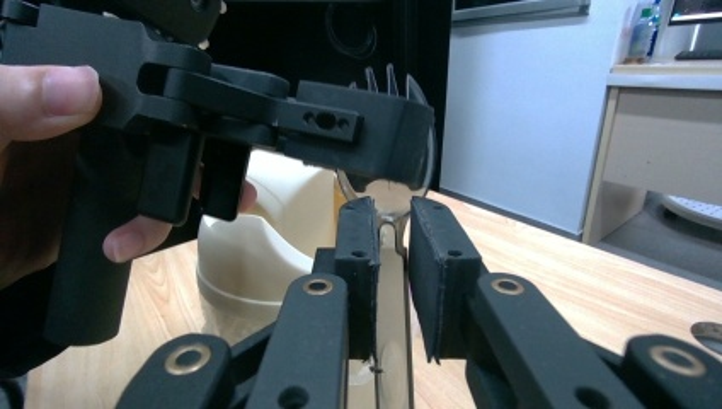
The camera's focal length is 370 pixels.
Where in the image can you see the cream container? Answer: (x=257, y=239)
